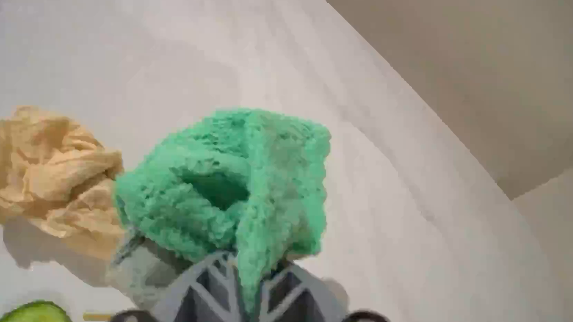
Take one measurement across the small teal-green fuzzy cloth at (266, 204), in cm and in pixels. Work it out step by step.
Actual span ≈ 6.3 cm
Opposite edges: (168, 135), (320, 242)
Span in the image = √((320 − 168)² + (242 − 135)²) = 186 px
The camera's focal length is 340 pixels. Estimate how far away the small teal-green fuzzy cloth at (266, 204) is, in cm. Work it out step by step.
Depth = focal length × actual span ÷ span in the image = 340 × 6.3 ÷ 186 = 11.5 cm
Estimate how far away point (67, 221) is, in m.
0.135
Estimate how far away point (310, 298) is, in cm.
8.5
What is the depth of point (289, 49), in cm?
40.8
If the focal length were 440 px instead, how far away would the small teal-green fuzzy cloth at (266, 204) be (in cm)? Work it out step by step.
Depth = focal length × actual span ÷ span in the image = 440 × 6.3 ÷ 186 = 14.9 cm
